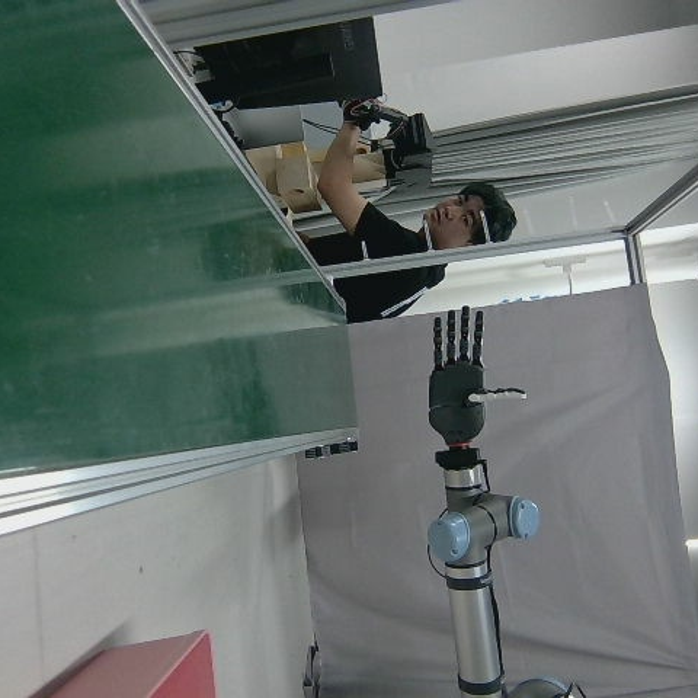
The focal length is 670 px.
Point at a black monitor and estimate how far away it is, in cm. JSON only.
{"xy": [317, 64], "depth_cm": 116.5}
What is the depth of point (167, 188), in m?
0.419
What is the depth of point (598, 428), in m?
1.653
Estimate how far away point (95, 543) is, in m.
0.684
